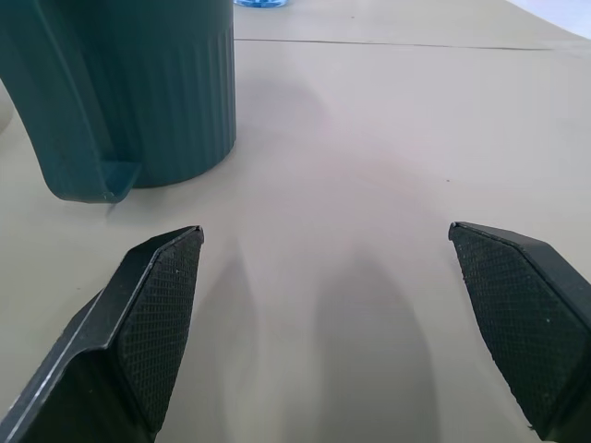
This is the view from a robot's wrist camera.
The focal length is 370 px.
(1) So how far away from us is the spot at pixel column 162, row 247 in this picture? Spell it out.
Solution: eight centimetres
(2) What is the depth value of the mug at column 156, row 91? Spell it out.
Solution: twelve centimetres
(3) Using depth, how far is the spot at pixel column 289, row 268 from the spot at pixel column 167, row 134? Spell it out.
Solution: seven centimetres
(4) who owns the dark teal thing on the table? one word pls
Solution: Unknown
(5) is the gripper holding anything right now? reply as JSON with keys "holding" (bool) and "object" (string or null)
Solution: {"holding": false, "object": null}
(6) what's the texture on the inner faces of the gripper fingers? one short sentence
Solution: They have a fine grid-like texture.
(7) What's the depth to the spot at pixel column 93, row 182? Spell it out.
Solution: eleven centimetres
